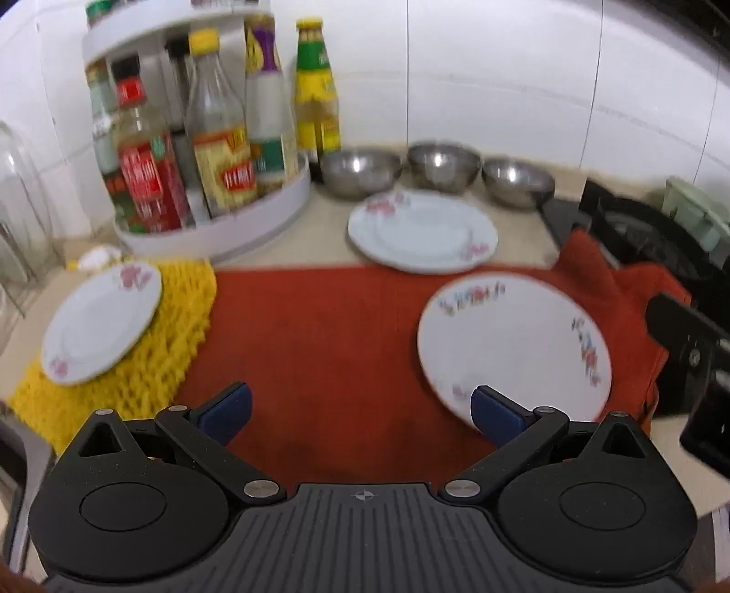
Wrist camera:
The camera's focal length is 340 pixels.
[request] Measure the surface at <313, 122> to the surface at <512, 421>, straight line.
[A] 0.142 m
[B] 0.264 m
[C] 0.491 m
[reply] [C]
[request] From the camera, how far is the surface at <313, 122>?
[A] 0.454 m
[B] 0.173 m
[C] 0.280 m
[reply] [A]
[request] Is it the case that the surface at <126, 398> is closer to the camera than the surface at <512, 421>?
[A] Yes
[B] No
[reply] [B]
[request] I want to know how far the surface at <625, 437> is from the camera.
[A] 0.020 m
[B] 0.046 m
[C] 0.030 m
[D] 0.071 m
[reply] [D]
